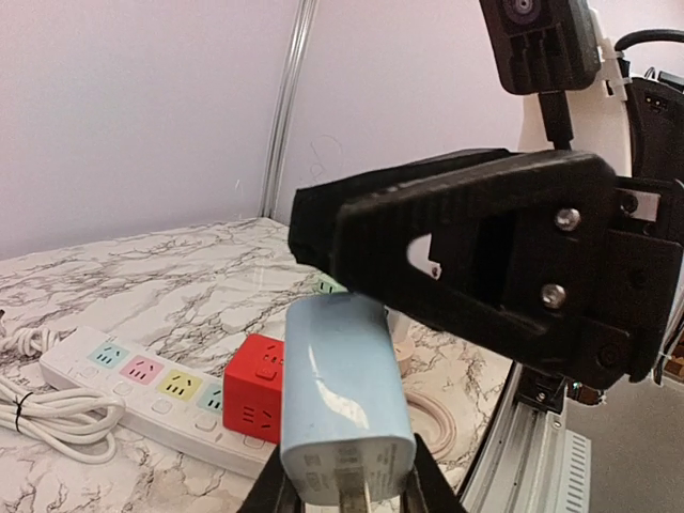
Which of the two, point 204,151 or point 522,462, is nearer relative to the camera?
point 522,462

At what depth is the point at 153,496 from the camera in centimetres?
20.3

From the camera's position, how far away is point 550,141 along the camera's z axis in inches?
4.38

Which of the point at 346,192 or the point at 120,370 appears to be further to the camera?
the point at 120,370

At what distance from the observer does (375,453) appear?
0.203 feet

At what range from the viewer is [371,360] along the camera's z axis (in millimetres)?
73

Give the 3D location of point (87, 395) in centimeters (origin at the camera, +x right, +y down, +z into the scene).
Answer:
(-21.8, 11.0, 23.3)

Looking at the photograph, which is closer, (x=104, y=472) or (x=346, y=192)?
(x=346, y=192)

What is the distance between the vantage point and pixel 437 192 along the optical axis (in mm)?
61

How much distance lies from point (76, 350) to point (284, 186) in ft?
2.450

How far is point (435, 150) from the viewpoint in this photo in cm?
71.7

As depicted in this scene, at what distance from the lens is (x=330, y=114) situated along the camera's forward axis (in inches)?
33.08

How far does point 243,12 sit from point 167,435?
85.6 centimetres

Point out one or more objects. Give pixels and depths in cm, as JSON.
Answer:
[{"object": "white power strip", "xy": [128, 374], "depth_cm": 27.6}, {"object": "plug", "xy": [342, 395], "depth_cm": 6.5}, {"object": "red socket cube", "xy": [254, 389], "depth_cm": 23.5}]

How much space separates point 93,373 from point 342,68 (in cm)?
81.6

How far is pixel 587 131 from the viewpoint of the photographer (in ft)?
0.356

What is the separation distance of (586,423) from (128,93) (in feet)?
3.040

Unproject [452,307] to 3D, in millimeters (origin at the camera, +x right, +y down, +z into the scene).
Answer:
(18, 7, 60)
